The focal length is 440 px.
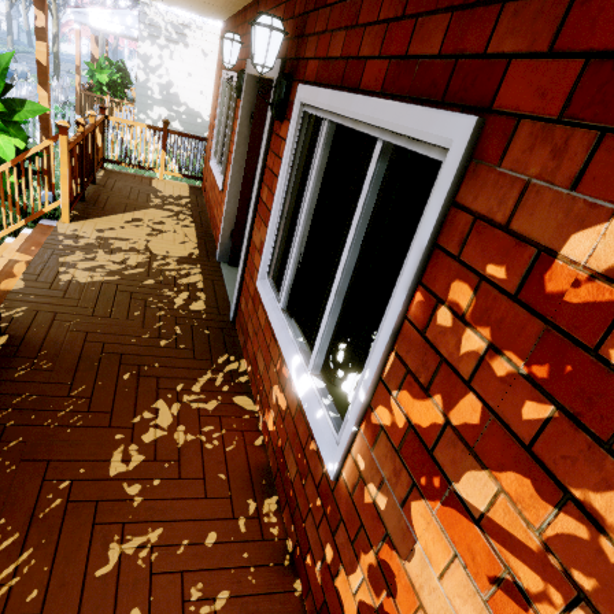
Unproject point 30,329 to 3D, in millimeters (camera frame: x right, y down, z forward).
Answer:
(-2194, 193, 3379)

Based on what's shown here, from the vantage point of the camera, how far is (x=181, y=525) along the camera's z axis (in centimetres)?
217

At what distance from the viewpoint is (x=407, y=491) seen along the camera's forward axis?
1345 millimetres

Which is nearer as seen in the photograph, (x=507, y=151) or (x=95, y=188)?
(x=507, y=151)

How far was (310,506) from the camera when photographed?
6.71 ft

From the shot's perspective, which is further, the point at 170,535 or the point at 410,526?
the point at 170,535

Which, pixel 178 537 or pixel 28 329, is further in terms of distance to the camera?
pixel 28 329

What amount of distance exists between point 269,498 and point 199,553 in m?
0.54

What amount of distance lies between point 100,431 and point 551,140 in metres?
2.67

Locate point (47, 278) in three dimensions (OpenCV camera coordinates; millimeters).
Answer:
(-2515, -252, 4176)

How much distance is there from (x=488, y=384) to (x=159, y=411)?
239 cm

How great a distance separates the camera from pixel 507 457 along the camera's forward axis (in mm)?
1010

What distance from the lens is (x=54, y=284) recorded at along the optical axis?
13.5ft

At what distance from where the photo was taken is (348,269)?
2060mm

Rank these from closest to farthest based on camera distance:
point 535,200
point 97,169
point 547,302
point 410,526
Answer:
1. point 547,302
2. point 535,200
3. point 410,526
4. point 97,169

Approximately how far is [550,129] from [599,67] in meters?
0.13

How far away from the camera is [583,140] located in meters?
0.97

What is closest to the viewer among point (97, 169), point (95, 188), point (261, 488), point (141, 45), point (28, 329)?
point (261, 488)

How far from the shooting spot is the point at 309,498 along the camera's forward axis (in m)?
2.07

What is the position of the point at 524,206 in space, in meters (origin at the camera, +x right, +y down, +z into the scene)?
(0.51, -0.23, 1.09)

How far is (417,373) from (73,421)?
2259mm

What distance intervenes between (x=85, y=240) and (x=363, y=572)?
16.5 ft

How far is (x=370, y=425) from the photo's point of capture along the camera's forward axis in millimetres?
1612
